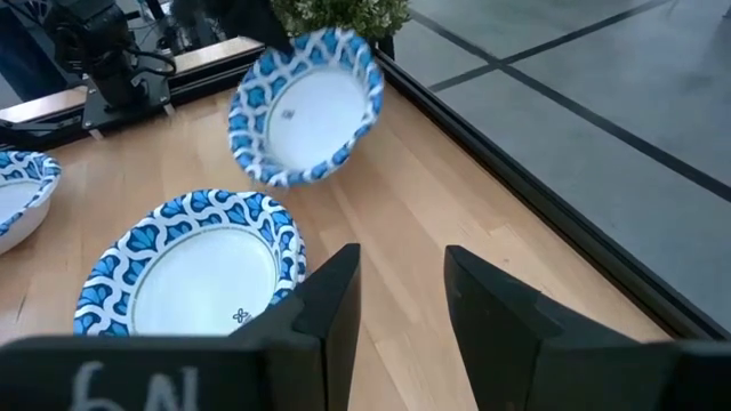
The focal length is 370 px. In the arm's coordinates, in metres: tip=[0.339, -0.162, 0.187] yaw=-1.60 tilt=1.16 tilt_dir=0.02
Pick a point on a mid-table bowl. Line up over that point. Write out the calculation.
Mid-table bowl: pixel (195, 268)
Spot straight below the gripper: below the image
Error right in the image ≈ -0.189 m
Error up in the image ≈ 0.142 m
Image right, in the arm's axes = (cos(yaw), sin(yaw)) = (cos(-1.60), sin(-1.60)) = (-0.029, -1.000)
Image up, in the arm's axes = (-sin(yaw), cos(yaw)) = (1.000, -0.029)
Move = error right × image right + error up × image up = -0.189 × (-0.029, -1.000) + 0.142 × (1.000, -0.029) = (0.147, 0.185) m
Target = tip + move = (0.339, -0.162) + (0.147, 0.185) = (0.486, 0.023) m
Distance to move = √(0.147² + 0.185²) = 0.236 m
Already lined up (within 0.02 m)? 0.236 ≥ 0.02, so no
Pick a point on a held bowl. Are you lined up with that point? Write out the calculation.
Held bowl: pixel (305, 109)
Spot straight below the gripper: below the image
Error right in the image ≈ -0.090 m
Error up in the image ≈ 0.316 m
Image right, in the arm's axes = (cos(yaw), sin(yaw)) = (cos(-1.60), sin(-1.60)) = (-0.029, -1.000)
Image up, in the arm's axes = (-sin(yaw), cos(yaw)) = (1.000, -0.029)
Move = error right × image right + error up × image up = -0.090 × (-0.029, -1.000) + 0.316 × (1.000, -0.029) = (0.319, 0.081) m
Target = tip + move = (0.339, -0.162) + (0.319, 0.081) = (0.658, -0.081) m
Distance to move = √(0.319² + 0.081²) = 0.329 m
Lined up (within 0.02 m)? 0.329 ≥ 0.02, so no
